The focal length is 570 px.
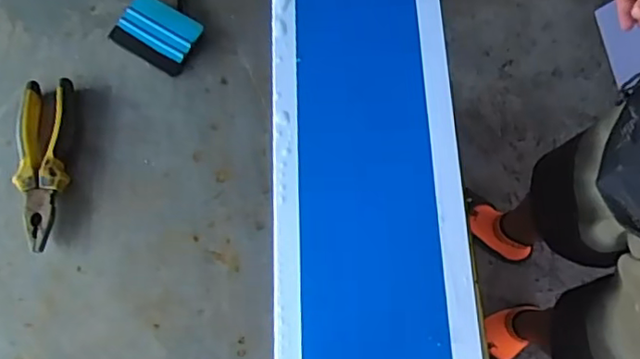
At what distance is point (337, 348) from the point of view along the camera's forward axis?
21.94 inches

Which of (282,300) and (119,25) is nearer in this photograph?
(282,300)

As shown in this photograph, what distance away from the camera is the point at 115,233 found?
609mm

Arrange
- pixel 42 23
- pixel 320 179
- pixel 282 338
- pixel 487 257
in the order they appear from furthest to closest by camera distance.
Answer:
pixel 487 257 → pixel 42 23 → pixel 320 179 → pixel 282 338

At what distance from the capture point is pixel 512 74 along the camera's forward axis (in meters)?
1.476

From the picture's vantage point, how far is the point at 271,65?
0.669 metres

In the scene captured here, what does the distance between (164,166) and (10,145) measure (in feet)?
0.581

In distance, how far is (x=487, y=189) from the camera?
137.6 centimetres

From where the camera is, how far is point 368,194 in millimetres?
644

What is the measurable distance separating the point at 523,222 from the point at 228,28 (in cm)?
79.7

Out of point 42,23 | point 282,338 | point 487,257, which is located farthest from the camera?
point 487,257

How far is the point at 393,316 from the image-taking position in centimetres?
58.0

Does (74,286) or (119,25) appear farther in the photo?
(119,25)

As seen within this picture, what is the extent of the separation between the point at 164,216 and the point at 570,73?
1.219 m

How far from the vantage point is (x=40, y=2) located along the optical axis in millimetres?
706

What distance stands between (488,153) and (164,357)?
3.481 ft

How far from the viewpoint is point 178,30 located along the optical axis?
67.0 centimetres

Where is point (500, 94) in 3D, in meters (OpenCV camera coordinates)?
(0.465, -0.218, 1.459)

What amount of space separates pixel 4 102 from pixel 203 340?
1.171 ft

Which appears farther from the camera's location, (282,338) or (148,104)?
(148,104)

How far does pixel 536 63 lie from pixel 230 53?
1.069 meters

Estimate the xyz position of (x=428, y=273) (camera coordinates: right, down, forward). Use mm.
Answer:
(115, 99, 603)

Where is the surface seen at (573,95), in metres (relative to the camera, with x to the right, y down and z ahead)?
(0.650, -0.215, 1.444)
